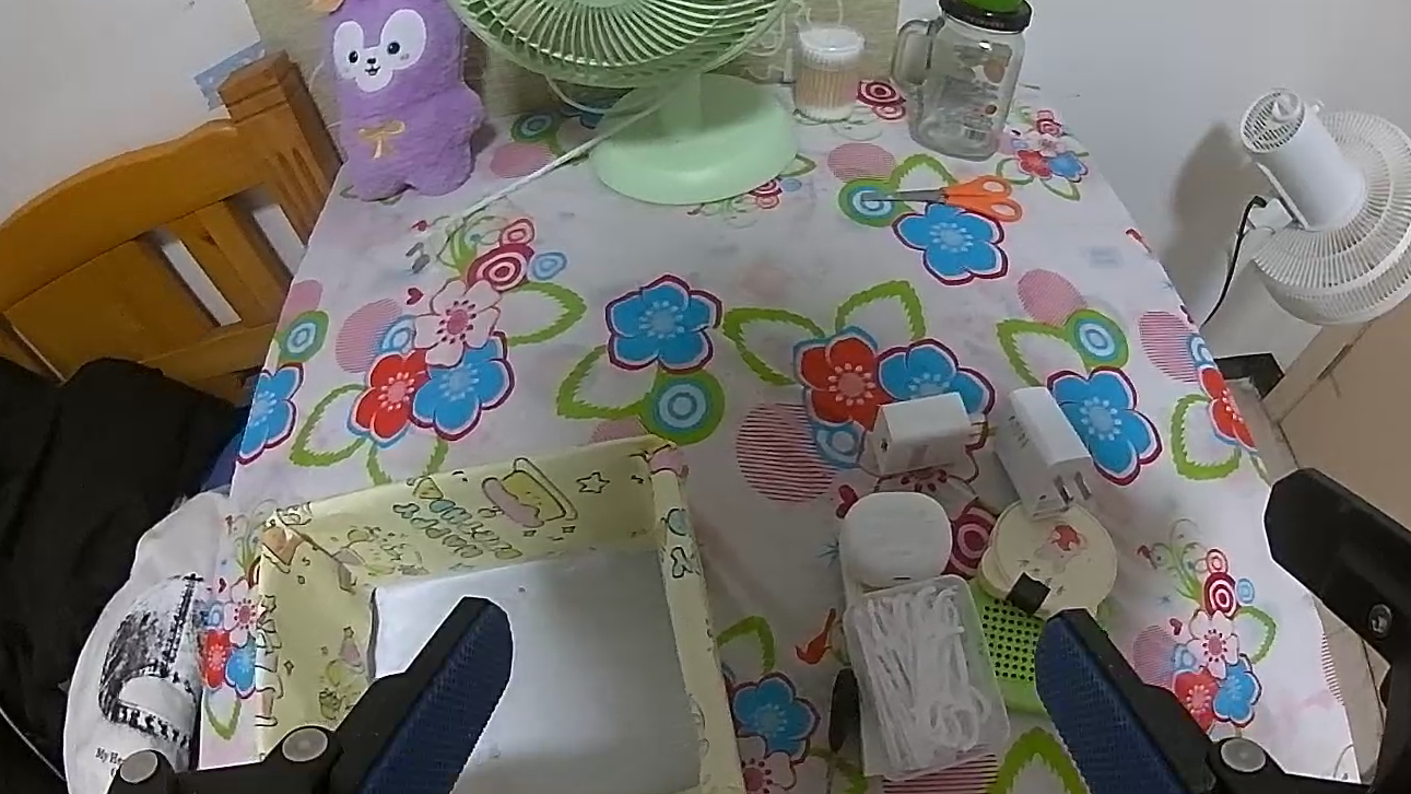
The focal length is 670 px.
Does the left half of the photo contain less or more of the cream disc than the right half?
less
For someone standing across from the camera and looking straight back at it, is the cream disc to the left or right of the purple plush?
left
